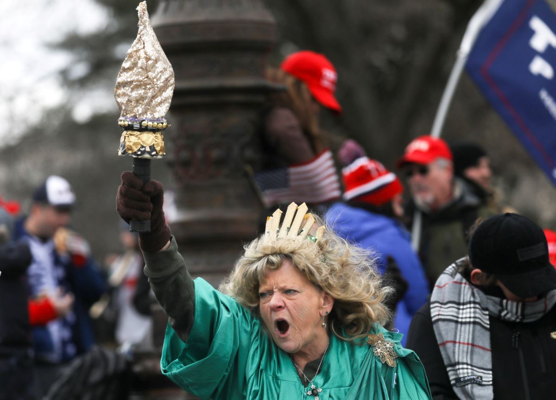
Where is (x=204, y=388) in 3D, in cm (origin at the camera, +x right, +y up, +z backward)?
(-26, -67, -661)

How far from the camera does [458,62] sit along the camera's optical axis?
1430 cm

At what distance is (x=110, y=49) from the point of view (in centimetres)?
3194

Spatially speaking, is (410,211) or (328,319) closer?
(328,319)

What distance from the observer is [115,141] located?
4366cm

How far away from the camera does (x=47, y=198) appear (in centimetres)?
1409

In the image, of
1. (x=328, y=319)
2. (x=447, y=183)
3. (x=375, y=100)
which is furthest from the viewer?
(x=375, y=100)

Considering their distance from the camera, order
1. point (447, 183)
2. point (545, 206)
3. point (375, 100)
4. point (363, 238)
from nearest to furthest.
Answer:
point (363, 238)
point (447, 183)
point (375, 100)
point (545, 206)

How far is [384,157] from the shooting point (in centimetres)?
2519

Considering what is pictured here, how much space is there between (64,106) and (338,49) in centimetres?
1022

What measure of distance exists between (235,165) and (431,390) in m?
4.67

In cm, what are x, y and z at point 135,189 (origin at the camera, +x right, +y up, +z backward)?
(-45, 3, -591)

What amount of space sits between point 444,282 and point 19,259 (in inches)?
201

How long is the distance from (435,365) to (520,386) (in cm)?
41

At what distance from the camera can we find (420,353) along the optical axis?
7691 millimetres

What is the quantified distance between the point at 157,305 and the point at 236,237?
0.70 m

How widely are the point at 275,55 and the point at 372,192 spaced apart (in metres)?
17.2

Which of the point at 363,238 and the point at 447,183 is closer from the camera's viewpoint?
the point at 363,238

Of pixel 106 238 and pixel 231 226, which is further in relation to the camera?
pixel 106 238

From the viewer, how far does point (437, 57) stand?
27000mm

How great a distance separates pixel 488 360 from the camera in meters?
7.39

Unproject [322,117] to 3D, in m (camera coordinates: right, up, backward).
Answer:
(0.63, 1.17, -26.42)

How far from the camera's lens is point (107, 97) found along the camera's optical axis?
35344mm
